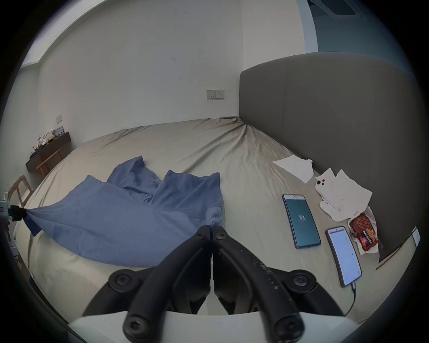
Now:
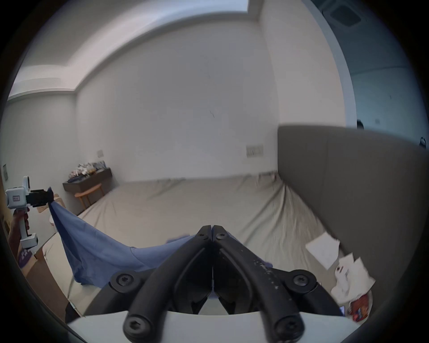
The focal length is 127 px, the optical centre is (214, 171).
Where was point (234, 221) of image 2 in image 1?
[190, 145]
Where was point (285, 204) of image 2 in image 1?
[246, 134]
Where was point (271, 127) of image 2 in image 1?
[234, 73]
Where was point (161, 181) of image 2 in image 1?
[118, 132]
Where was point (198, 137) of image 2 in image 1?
[157, 82]
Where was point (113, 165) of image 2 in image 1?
[72, 129]
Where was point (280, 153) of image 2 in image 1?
[242, 96]
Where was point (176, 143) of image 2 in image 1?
[134, 90]
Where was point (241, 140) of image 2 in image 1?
[202, 83]
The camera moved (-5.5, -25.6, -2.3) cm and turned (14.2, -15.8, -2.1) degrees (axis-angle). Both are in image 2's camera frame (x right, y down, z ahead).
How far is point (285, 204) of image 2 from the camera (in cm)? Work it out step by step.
Same point in image 1: (246, 134)
Lens distortion: too large to triangulate
Estimated depth ≈ 74.0 cm
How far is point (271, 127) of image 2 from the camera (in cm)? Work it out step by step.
Same point in image 1: (234, 73)
Lens distortion: too large to triangulate
Estimated depth ≈ 114.5 cm
